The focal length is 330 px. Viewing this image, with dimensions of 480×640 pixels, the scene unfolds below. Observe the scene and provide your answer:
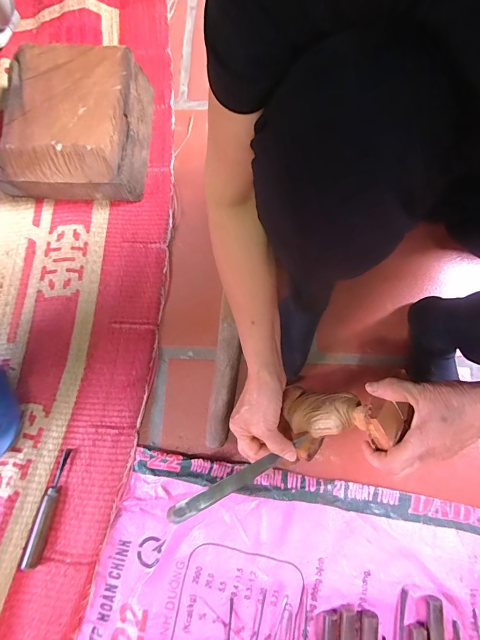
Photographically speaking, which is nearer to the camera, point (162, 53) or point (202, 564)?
point (202, 564)

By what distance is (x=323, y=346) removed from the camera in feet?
1.830

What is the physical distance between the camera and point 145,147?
0.636 m

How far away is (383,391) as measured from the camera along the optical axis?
343 millimetres

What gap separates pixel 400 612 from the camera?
449 millimetres

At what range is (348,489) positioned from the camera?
48.9cm

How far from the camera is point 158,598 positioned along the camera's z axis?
0.465 meters

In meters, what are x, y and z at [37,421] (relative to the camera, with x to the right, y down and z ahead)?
(-0.327, 0.164, 0.534)

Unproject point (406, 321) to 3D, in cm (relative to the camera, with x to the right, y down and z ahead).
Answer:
(27.8, 0.3, 55.4)

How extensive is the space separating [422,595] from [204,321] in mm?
498

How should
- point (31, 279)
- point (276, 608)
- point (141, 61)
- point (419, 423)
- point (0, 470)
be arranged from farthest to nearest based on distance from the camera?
1. point (141, 61)
2. point (31, 279)
3. point (0, 470)
4. point (276, 608)
5. point (419, 423)

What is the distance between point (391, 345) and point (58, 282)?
59.2 cm

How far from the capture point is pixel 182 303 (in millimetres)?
570

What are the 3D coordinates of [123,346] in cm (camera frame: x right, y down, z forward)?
(-19.7, 4.5, 56.0)

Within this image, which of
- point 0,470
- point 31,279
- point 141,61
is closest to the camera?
point 0,470

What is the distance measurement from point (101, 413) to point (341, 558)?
1.379ft

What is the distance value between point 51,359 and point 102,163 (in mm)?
347

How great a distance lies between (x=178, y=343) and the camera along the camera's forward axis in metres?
0.566

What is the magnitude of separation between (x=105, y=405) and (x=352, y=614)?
0.465 m

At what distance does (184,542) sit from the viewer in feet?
1.588

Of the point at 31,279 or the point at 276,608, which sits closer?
the point at 276,608

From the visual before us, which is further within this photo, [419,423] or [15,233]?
[15,233]

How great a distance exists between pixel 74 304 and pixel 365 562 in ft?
2.012
